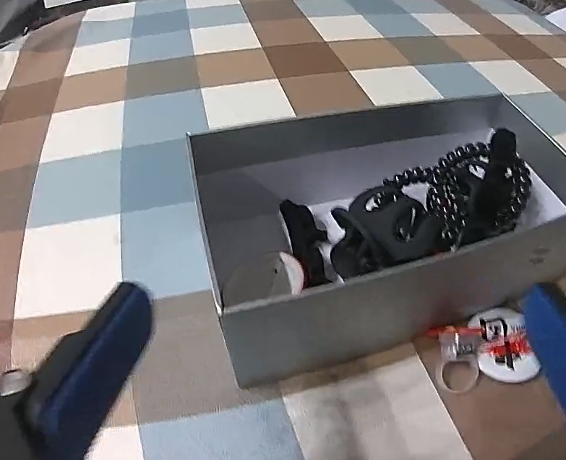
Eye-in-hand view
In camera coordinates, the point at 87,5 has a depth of 142.0 cm.
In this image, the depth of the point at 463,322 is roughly 20.2 cm.
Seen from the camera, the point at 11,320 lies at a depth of 19.9 cm.
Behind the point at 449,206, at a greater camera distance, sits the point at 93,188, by 5.8 cm.
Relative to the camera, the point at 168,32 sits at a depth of 41.8 cm.
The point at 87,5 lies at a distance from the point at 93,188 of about 154.3 cm.
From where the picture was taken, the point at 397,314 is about 17.1 cm away.
